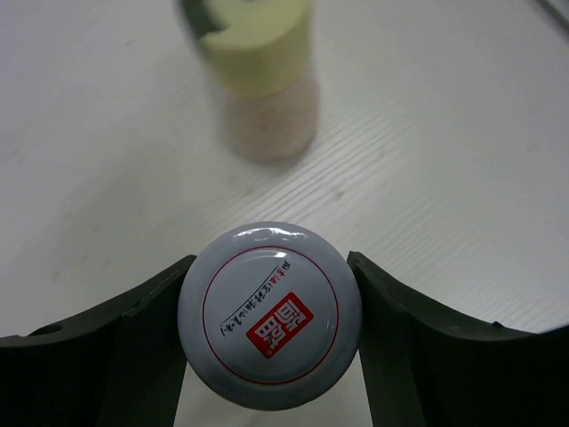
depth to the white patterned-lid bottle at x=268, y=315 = 102 millimeters.
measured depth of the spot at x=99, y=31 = 239 millimeters.
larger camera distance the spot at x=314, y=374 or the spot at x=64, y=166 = The spot at x=64, y=166.
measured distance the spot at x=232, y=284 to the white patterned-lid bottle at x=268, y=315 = 14 millimeters.
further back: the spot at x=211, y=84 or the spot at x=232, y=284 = The spot at x=211, y=84.
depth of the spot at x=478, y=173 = 214 millimeters.
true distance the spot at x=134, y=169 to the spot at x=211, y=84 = 74 millimeters.
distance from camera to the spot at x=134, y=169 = 223 millimeters.
